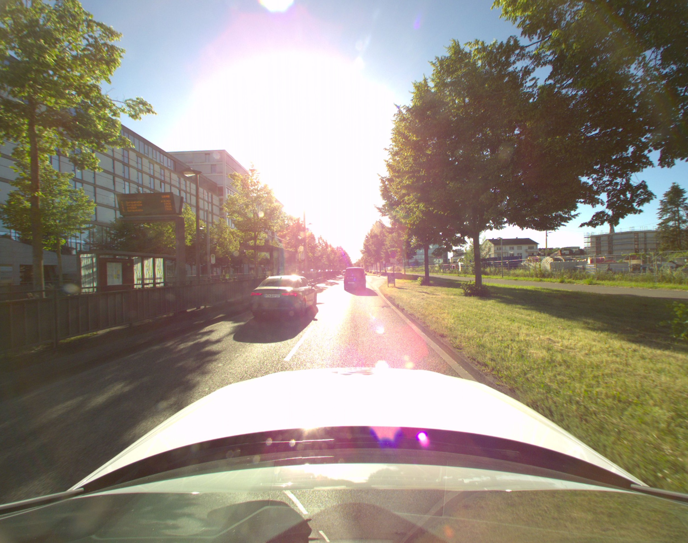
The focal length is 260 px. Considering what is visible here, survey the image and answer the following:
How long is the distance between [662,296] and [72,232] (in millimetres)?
29645

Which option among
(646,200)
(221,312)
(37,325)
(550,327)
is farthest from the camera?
(221,312)

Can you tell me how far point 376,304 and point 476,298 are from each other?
14.7 ft

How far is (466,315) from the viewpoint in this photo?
712 centimetres

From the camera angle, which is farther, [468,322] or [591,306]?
[591,306]

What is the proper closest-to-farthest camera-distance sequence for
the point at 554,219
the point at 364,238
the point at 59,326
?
1. the point at 59,326
2. the point at 554,219
3. the point at 364,238

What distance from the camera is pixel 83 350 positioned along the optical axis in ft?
15.0

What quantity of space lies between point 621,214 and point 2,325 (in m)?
12.5

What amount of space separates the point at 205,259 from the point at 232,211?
4601 centimetres

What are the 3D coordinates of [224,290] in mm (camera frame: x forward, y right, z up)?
(9861, -4762, -789)

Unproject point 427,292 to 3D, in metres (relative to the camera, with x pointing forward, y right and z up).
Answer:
(15.19, 4.63, -1.32)

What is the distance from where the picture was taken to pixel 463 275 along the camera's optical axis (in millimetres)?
37779

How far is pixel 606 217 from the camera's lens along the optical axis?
6919 mm

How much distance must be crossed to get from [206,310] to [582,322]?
10547mm

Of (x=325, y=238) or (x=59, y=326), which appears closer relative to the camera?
(x=59, y=326)

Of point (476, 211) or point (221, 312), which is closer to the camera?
point (221, 312)

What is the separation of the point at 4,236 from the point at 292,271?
125 feet

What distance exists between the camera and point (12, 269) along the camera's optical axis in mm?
30780

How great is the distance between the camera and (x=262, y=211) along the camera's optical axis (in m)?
13.9

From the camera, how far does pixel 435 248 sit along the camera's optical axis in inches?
688

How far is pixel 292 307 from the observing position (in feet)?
25.0

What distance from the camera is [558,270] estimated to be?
80.4 ft

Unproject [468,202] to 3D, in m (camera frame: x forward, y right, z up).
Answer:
(10.26, 4.77, 2.63)
